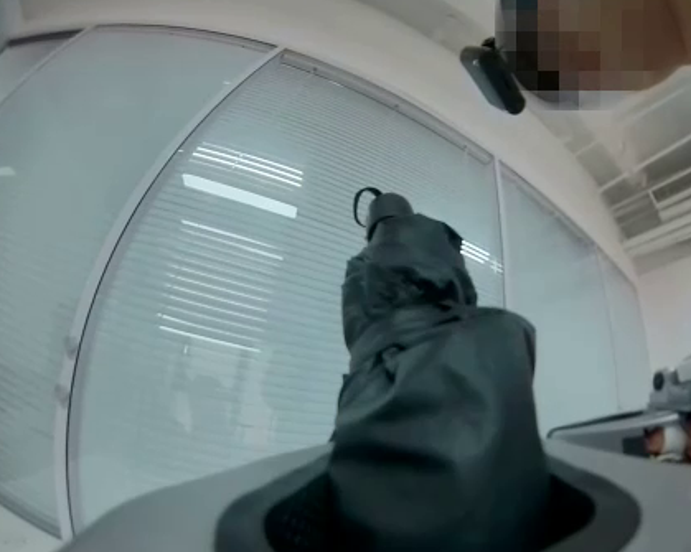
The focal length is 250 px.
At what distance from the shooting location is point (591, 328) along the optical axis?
41.84 inches

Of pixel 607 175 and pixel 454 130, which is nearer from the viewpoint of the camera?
pixel 454 130

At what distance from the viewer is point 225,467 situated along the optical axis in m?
0.472

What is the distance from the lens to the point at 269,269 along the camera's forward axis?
69.1 cm

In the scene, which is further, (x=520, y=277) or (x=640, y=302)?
(x=640, y=302)

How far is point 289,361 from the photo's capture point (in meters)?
0.611

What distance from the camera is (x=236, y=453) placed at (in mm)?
492

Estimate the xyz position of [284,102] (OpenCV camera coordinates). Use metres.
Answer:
(-0.271, -0.690, 0.956)

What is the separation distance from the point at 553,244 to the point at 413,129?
42.77 inches

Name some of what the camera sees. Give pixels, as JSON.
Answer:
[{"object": "window blinds", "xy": [213, 246]}]

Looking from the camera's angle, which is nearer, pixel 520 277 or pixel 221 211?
pixel 221 211

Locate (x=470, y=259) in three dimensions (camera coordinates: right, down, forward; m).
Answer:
(0.503, -0.081, 0.934)

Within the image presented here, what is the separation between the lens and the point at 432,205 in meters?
0.980

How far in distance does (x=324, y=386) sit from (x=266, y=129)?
2.869 ft

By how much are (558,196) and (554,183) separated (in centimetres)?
15.6

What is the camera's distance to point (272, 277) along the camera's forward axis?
2.244 ft

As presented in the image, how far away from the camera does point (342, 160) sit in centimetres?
91.9

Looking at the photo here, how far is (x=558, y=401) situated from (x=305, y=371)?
1153 millimetres
